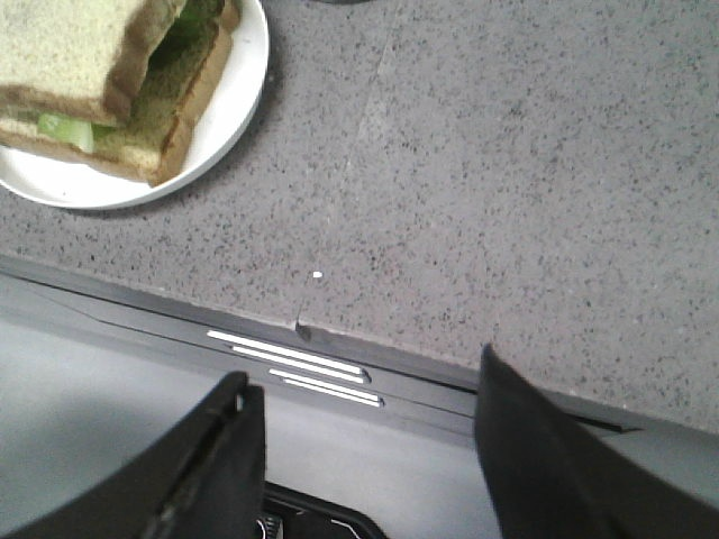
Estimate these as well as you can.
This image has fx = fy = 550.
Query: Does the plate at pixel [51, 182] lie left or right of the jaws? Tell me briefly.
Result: Left, I think.
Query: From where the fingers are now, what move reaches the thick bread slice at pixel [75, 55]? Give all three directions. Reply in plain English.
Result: Estimate: 0.138 meters to the left, 0.067 meters up and 0.184 meters forward.
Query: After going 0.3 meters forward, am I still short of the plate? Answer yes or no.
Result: No.
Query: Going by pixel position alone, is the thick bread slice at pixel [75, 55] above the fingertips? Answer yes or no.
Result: Yes.
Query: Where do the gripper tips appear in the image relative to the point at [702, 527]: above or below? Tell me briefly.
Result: In the image, the gripper tips are above the point at [702, 527].
